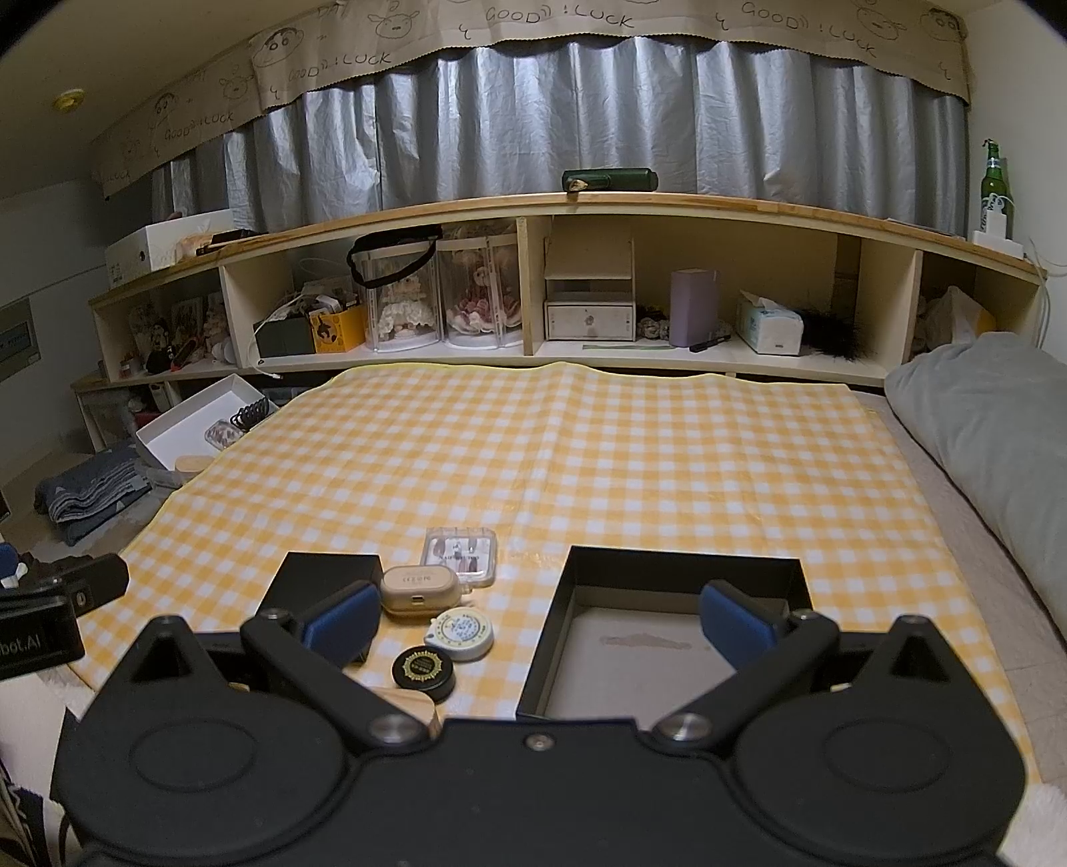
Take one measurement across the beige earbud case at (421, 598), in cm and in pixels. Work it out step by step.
Physical span ≈ 4.7 cm
Edge pixels: (421, 565), (421, 618)
Span in pixels = 618 - 565 = 53 px
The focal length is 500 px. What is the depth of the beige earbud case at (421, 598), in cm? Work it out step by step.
Distance from the camera = focal length · physical span / span in pixels = 500 · 4.7 / 53 = 44.3 cm
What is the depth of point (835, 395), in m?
0.706
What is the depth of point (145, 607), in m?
0.389
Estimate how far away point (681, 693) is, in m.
0.338
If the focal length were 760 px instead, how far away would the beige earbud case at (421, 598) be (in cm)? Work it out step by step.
Distance from the camera = focal length · physical span / span in pixels = 760 · 4.7 / 53 = 67.4 cm
